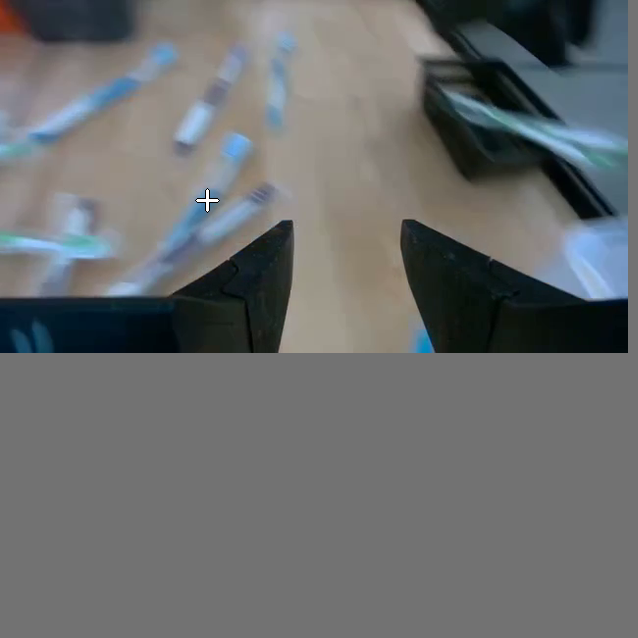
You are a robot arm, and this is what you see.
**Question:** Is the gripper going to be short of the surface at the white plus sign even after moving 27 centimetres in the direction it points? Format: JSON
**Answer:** {"answer": false}

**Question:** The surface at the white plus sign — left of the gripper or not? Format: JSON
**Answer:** {"answer": true}

